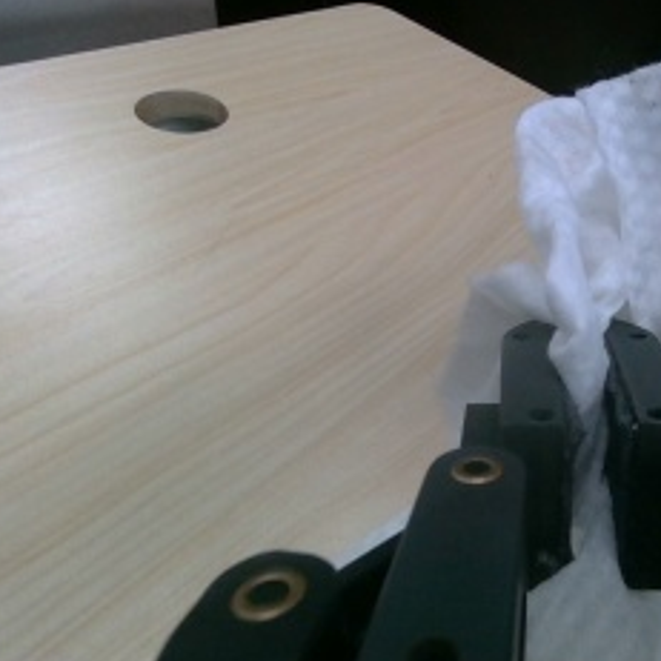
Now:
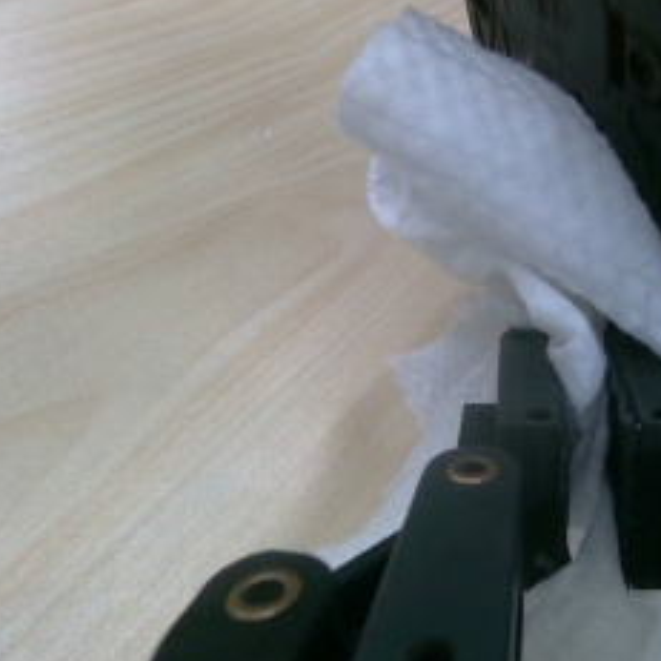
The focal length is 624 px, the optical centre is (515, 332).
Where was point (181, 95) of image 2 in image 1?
[377, 349]
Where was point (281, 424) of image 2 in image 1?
hidden
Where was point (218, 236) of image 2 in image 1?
[412, 464]
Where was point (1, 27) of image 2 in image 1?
[266, 310]
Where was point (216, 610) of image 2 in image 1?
on the gripper
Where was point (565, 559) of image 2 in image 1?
on the gripper
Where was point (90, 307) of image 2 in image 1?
[340, 528]
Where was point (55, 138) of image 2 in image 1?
[306, 396]
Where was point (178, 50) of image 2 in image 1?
[372, 309]
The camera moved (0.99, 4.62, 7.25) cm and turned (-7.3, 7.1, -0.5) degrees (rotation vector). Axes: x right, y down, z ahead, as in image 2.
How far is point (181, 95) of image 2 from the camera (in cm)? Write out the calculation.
Same point in image 1: (377, 349)
Lens distortion: small
Without the rotation = (377, 349) rotated by (7.3, -7.1, 0.5) degrees = (292, 267)
Shift in y = 267 - 95 = 172 px
Pixels from centre = 267 - 332 = -65 px
Depth = (focal length × move down - pixels from centre × move ahead) / shift = (624 × 4.62 - (-65) × 7.25) / 172 = (2882.88 - (-471.25)) / 172 = 3354.13 / 172 = 19.5 cm
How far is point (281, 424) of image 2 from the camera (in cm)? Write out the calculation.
Same point in image 1: hidden, so can't triangulate
Estimated depth ≈ 14.1 cm
